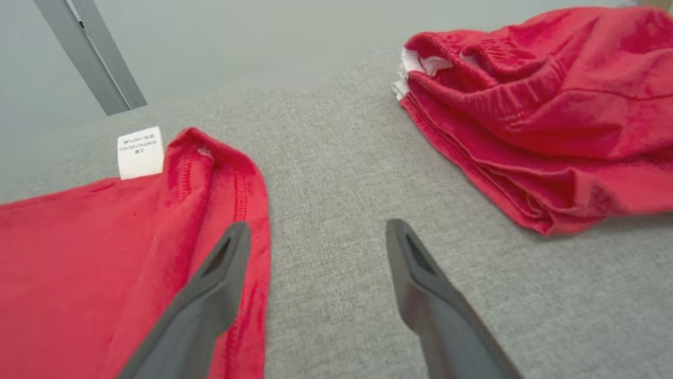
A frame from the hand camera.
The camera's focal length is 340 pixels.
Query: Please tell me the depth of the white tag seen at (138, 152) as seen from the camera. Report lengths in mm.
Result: Roughly 196mm.
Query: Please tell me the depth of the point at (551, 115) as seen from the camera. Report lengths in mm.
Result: Roughly 150mm.
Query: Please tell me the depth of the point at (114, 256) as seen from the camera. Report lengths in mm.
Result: Roughly 157mm.
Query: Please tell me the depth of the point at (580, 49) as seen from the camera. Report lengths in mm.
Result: Roughly 164mm.
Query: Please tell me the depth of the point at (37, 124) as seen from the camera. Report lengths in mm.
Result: Roughly 541mm.
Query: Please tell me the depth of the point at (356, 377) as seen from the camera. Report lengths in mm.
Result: Roughly 115mm.
